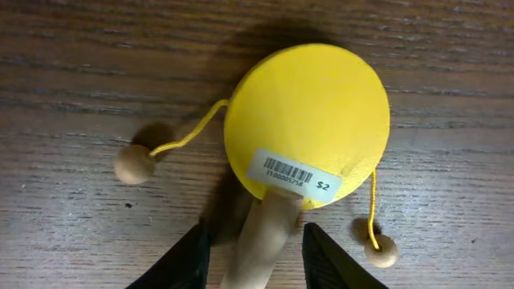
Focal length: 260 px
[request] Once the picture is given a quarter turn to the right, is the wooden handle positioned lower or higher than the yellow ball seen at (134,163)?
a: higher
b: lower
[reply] b
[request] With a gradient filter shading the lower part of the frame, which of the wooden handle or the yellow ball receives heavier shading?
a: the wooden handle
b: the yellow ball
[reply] a
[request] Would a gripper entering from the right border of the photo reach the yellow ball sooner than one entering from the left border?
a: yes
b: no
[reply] b
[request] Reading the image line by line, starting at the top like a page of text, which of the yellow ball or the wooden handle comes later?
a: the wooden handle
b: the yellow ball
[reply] a
